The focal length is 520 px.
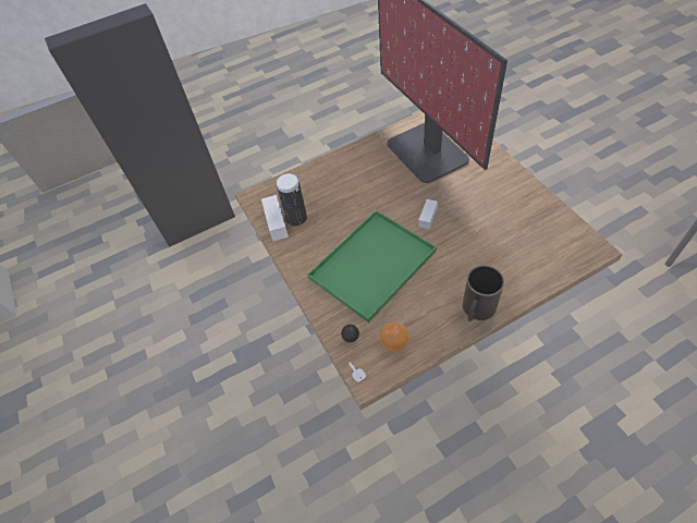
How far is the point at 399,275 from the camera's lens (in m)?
1.314

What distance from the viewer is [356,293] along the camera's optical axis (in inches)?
50.91

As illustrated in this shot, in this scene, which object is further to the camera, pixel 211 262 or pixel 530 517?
pixel 211 262

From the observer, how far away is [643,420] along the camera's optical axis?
1958 mm

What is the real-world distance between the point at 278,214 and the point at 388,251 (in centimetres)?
31.7

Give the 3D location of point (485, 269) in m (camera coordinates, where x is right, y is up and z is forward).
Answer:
(0.314, -0.019, 1.188)

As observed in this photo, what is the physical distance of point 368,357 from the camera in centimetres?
119.3

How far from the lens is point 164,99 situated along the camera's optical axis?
6.781 feet

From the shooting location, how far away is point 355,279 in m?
1.318

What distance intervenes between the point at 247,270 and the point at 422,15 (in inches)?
61.77

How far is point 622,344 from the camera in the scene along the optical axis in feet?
7.013

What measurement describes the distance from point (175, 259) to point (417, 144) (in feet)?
5.003

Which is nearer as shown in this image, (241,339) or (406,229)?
(406,229)

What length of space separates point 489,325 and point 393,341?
24.1cm

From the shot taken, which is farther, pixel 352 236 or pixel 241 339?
pixel 241 339

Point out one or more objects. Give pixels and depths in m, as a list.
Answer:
- block (427, 214): 1.388 m
- jar (292, 199): 1.348 m
- monitor (440, 87): 1.325 m
- tray (371, 265): 1.339 m

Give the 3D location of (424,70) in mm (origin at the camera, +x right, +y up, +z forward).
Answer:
(199, 502, 1356)

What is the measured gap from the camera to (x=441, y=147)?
5.108 ft
